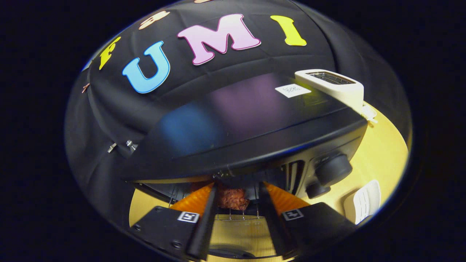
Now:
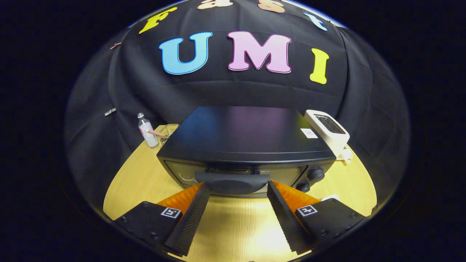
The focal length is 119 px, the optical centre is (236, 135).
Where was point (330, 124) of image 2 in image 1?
[331, 78]
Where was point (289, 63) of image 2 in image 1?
[254, 36]
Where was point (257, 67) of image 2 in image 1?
[223, 51]
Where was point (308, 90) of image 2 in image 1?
[292, 55]
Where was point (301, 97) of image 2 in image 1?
[288, 64]
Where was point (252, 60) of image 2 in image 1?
[214, 47]
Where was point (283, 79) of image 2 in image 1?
[258, 53]
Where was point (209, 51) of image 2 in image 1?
[168, 57]
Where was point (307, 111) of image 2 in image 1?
[296, 73]
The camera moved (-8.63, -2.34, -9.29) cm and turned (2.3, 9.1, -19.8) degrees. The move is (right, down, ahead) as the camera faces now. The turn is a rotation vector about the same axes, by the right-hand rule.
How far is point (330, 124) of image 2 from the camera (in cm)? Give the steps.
Match in image 1: (331, 78)
Lens distortion: too large to triangulate
Estimated depth: about 32.4 cm
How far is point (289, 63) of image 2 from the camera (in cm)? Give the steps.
Match in image 1: (254, 36)
Lens distortion: too large to triangulate
Estimated depth: about 50.1 cm
